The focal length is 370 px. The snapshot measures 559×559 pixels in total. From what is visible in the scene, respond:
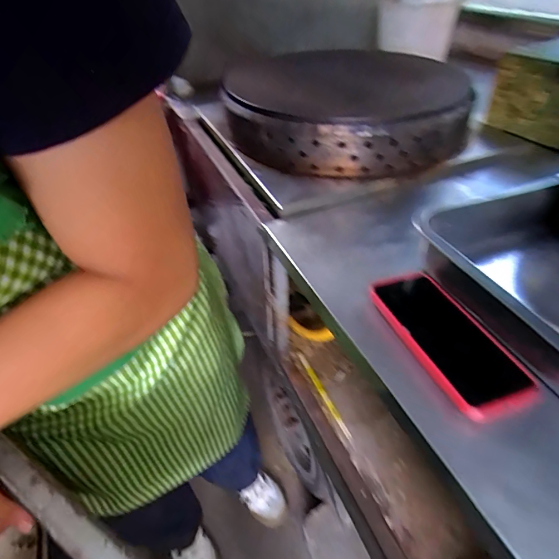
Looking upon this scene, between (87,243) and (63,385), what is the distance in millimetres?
82

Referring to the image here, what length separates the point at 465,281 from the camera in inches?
13.94

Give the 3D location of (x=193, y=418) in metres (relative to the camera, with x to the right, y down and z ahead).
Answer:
(-0.126, 0.203, 0.535)

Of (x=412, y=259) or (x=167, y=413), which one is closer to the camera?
(x=412, y=259)

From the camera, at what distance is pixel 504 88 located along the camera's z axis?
0.66m

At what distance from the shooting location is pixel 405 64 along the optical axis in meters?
0.74

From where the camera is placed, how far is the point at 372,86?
2.217 ft

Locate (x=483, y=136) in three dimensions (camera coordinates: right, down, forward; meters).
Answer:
(0.367, -0.258, 0.660)

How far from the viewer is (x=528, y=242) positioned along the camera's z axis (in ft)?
1.56

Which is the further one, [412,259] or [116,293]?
[412,259]

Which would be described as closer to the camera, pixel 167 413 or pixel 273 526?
pixel 167 413

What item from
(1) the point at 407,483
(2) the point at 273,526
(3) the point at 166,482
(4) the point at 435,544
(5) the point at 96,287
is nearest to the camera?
(5) the point at 96,287

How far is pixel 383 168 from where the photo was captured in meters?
0.58

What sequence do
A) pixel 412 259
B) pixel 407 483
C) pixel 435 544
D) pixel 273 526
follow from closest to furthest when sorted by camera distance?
pixel 412 259, pixel 435 544, pixel 407 483, pixel 273 526

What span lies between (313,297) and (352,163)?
0.26m

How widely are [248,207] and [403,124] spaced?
0.842ft

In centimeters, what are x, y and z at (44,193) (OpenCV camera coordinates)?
(-10.9, -4.0, 16.9)

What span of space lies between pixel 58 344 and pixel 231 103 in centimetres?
55.3

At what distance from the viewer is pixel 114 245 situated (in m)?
0.19

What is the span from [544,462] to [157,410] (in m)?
0.41

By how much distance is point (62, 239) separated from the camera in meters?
0.19

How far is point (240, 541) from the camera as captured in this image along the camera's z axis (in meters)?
0.91

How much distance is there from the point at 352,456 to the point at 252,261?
1.168 ft
